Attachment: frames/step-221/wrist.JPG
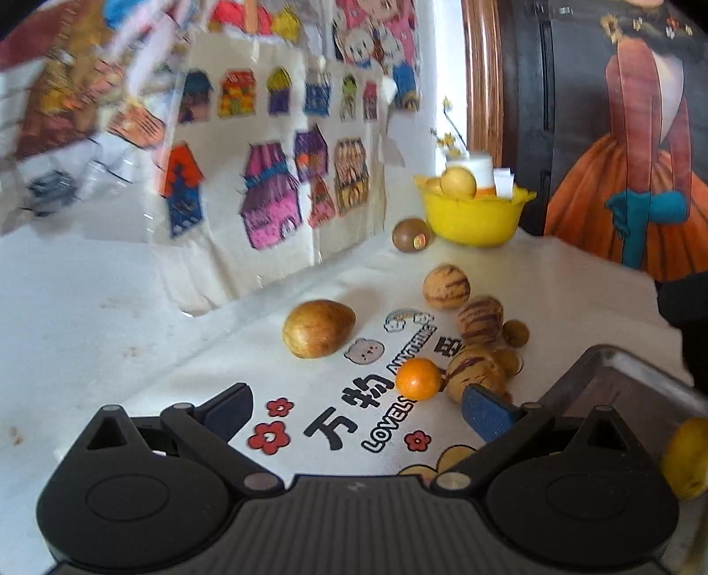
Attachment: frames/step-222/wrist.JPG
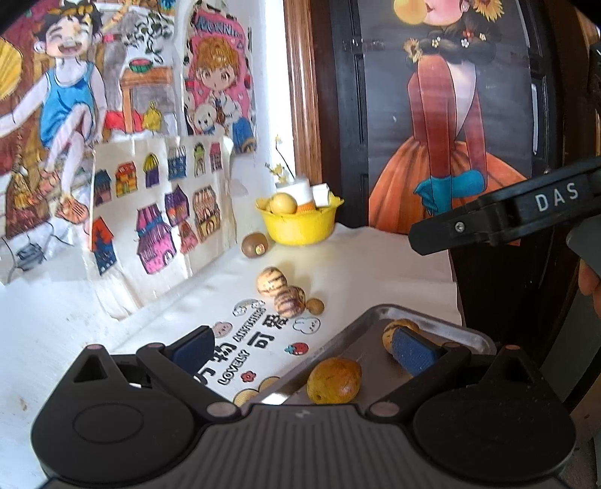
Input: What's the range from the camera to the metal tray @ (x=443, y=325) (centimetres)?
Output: 35.5
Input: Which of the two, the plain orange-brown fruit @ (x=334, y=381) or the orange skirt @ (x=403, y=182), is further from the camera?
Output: orange skirt
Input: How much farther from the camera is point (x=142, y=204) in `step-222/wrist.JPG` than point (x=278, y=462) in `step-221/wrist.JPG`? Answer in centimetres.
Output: 18.4
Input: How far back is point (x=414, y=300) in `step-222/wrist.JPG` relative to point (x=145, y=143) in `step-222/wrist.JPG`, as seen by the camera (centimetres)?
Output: 8.7
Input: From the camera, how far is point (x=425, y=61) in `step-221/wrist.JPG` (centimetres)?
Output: 50.0
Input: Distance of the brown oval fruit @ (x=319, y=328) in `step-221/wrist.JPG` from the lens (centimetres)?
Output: 27.4
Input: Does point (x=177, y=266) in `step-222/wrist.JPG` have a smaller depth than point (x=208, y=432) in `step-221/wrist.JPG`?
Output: nope
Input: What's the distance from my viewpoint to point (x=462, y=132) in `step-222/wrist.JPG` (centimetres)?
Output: 72.7
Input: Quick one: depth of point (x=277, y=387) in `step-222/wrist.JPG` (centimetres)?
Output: 29.0
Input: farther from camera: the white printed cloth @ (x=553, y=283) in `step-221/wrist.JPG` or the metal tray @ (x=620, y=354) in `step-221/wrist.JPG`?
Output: white printed cloth
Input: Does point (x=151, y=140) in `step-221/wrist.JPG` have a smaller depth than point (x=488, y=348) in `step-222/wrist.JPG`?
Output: yep
